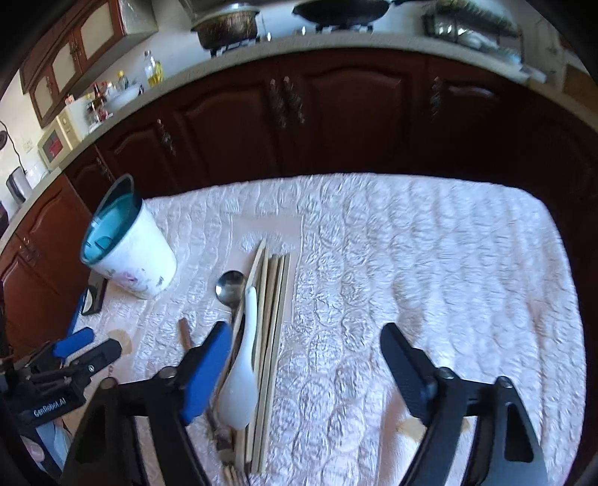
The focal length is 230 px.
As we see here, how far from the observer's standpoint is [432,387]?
0.206 ft

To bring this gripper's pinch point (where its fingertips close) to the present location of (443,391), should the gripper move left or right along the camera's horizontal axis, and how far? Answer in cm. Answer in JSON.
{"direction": "right", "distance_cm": 4.7}

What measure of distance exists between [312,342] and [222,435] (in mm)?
128

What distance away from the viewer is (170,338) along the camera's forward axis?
0.770 ft

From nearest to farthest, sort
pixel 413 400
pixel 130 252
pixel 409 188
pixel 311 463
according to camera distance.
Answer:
pixel 413 400 → pixel 311 463 → pixel 130 252 → pixel 409 188

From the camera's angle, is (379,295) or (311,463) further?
(379,295)

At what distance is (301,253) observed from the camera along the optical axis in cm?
27.3

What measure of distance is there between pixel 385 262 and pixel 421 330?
3.36 inches

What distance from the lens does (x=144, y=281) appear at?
25.4 centimetres

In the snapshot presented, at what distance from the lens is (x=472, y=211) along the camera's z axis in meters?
0.226

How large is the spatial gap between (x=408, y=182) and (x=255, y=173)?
1.914ft

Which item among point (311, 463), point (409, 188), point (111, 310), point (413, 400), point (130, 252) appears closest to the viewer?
point (413, 400)

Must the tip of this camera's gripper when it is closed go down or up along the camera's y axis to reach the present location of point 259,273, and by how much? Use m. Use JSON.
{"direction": "up", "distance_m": 0.027}

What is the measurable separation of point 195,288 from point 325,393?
20.1 cm

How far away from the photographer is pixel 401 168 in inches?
25.19

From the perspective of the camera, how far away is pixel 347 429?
0.154 m

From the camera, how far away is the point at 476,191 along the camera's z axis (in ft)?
0.753

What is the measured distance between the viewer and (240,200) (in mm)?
297

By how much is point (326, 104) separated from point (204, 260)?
1.716 ft

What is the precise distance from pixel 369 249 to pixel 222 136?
0.613 metres

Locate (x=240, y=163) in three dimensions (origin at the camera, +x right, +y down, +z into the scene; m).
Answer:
(-0.201, -0.337, 0.689)

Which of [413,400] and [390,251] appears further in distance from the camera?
[390,251]

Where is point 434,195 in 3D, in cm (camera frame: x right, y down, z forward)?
(16.5, -8.7, 24.2)

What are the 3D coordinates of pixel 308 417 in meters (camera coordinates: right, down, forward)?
(0.007, 0.130, 0.167)

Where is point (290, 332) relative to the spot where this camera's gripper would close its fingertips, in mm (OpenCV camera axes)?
(-12, 29, 91)

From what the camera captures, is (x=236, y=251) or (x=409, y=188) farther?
(x=236, y=251)

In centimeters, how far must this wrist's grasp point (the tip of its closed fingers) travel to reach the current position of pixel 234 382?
9.5
